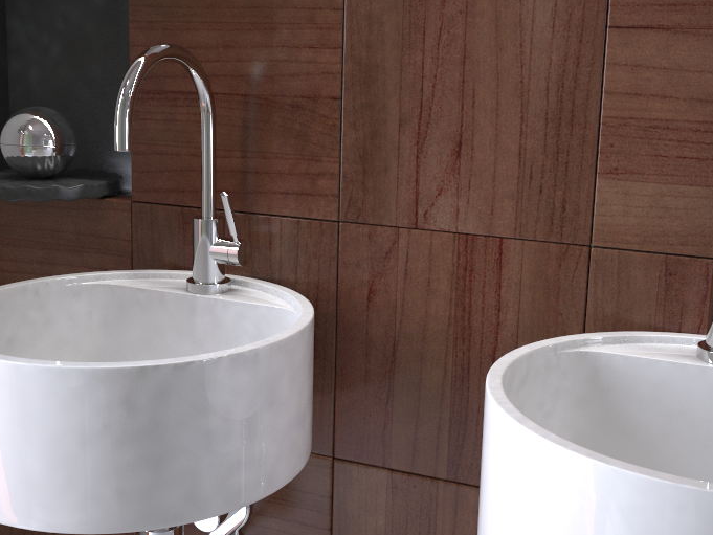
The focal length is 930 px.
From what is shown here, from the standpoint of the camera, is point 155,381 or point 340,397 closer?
point 155,381

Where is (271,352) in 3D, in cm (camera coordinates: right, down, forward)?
(-9, 9, 95)

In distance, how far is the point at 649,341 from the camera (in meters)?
1.01

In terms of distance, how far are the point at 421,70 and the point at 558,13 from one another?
0.57 feet

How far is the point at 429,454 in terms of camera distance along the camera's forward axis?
118cm

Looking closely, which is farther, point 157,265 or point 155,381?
point 157,265

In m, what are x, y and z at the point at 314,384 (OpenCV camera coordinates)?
(-0.05, 0.15, 1.23)

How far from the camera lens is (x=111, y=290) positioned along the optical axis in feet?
4.04

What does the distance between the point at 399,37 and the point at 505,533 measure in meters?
0.59

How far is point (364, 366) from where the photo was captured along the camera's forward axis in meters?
1.20

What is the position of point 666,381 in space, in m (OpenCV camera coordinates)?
(0.32, 0.12, 0.97)

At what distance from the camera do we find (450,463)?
117 centimetres

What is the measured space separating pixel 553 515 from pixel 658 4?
562mm

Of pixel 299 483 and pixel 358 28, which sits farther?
pixel 299 483

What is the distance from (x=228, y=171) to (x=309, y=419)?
1.17 ft

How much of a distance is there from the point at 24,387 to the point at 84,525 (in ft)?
0.47

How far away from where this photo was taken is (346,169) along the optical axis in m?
1.16

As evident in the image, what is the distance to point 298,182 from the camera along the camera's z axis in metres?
1.19

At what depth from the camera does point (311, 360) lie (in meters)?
1.06

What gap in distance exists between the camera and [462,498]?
118cm

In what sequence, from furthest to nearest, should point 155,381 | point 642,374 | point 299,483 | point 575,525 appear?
point 299,483 > point 642,374 > point 155,381 > point 575,525

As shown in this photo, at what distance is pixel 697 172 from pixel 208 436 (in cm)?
58

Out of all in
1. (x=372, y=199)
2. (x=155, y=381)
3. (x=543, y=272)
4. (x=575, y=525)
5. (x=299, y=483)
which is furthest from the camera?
(x=299, y=483)
